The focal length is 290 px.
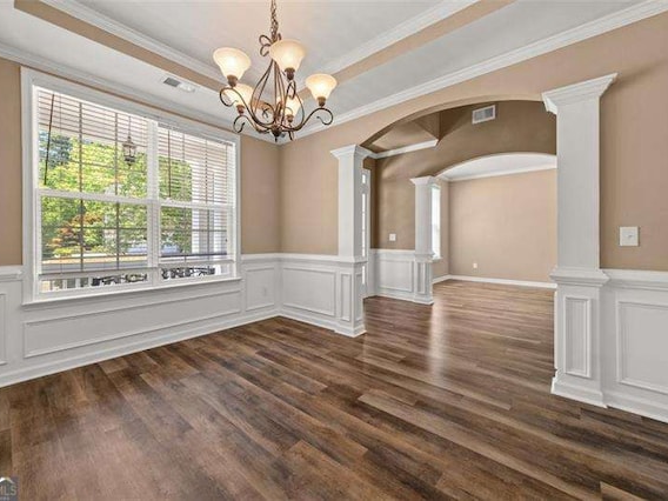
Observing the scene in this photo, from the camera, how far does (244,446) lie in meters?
1.70

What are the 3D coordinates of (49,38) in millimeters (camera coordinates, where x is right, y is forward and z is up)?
(-2252, 2197, 1682)

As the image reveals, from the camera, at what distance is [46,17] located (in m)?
2.04

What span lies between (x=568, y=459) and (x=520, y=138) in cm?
407

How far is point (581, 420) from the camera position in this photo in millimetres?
2035

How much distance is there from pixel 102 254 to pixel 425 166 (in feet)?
16.6

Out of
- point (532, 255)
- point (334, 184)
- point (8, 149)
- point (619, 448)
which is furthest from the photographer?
point (532, 255)

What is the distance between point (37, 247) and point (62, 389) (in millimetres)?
1268

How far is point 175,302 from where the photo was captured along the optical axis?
3.41 metres

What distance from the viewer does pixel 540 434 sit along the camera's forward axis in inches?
74.1

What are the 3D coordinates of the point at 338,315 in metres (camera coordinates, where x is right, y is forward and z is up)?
(0.05, 3.86, -0.86)

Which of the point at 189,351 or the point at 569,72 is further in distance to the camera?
the point at 189,351

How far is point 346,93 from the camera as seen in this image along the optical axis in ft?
10.3

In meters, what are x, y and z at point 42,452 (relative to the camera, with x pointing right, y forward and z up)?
(-1.68, 1.60, -1.16)

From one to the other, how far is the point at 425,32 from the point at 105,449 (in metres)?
3.67

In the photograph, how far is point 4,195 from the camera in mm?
2301

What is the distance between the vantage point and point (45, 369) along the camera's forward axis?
2489mm

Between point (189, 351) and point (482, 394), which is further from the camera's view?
point (189, 351)

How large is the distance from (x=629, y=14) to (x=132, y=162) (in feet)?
14.4

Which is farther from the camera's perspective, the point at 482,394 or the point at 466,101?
the point at 466,101

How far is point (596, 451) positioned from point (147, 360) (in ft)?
11.7

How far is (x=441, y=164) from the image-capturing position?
519 centimetres

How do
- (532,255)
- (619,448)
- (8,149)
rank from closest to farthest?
(619,448)
(8,149)
(532,255)
